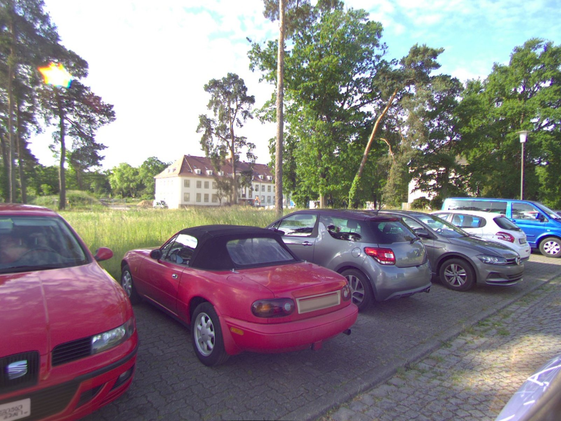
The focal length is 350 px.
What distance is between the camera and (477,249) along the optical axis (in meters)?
6.75

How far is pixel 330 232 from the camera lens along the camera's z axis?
18.6ft

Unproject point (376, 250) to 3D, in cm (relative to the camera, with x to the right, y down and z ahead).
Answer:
(137, 55, 509)

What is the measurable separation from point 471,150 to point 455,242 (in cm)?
5609

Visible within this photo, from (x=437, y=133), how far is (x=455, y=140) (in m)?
5.45

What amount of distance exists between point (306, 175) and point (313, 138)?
6045 millimetres

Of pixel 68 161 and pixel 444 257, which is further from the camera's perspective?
pixel 68 161

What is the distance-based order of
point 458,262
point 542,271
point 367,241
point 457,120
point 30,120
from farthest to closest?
point 457,120 > point 30,120 > point 542,271 > point 458,262 > point 367,241

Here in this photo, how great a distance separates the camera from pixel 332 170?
152 ft

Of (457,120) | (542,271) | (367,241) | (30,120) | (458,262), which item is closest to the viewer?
(367,241)

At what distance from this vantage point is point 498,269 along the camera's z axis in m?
6.61

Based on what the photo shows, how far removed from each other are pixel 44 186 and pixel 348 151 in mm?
67958

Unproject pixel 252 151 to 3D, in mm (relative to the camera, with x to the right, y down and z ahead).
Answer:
(-4605, -9119, 56016)

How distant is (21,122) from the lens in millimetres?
36545

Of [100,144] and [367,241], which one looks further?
[100,144]

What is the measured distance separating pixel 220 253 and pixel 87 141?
43688 mm

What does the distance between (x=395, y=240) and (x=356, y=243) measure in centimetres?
57

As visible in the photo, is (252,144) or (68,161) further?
(252,144)

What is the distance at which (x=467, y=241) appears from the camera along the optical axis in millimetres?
6962

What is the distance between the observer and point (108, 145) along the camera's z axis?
43.8 meters

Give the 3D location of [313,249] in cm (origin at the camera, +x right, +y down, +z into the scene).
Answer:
(54, 63, 582)

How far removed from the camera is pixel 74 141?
4206cm

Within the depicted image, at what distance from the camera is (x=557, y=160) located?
198 ft
